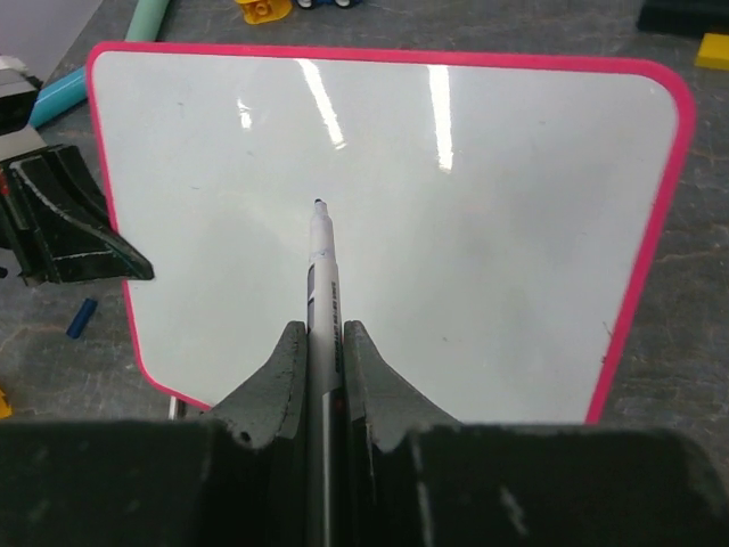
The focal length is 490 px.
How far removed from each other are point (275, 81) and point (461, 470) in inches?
10.35

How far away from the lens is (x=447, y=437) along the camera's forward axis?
0.036 m

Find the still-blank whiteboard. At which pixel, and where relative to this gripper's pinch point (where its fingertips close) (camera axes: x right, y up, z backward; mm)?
(491,217), offset (73, 45, -97)

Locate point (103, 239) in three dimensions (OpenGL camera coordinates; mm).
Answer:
(-195, 25, -355)

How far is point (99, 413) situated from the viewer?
0.448 metres

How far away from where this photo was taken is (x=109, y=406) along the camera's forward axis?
44.8cm

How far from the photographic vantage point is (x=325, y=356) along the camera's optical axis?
4.77 inches

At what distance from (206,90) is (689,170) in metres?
0.379

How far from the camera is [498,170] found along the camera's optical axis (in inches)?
9.27

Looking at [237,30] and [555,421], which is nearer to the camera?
[555,421]

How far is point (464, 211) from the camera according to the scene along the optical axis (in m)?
0.250

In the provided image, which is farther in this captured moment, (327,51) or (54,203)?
(54,203)

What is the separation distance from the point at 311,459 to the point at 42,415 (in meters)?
0.489

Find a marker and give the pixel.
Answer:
(321, 256)

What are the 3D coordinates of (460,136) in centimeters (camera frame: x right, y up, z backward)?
(4.5, 6.5, -23.6)

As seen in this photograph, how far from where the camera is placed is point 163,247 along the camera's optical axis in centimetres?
35.0

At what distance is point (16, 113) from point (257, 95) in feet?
0.653

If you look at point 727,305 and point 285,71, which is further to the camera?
point 727,305

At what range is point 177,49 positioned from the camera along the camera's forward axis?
281 millimetres
